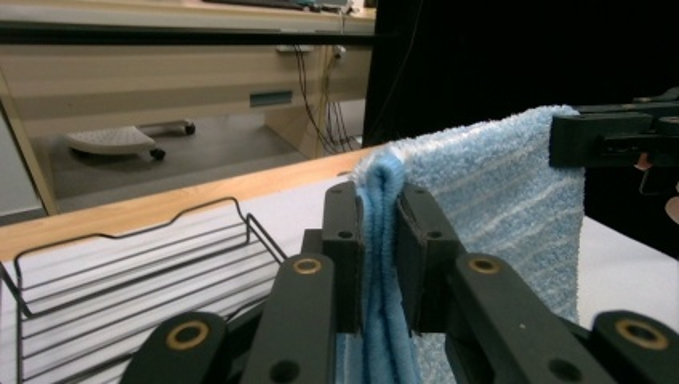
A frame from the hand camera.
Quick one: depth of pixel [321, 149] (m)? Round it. 1.93
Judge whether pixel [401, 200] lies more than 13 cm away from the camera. No.
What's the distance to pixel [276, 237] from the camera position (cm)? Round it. 42
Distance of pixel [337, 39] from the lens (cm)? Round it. 127
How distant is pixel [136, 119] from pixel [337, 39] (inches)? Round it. 32
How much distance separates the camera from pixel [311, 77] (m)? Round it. 1.67
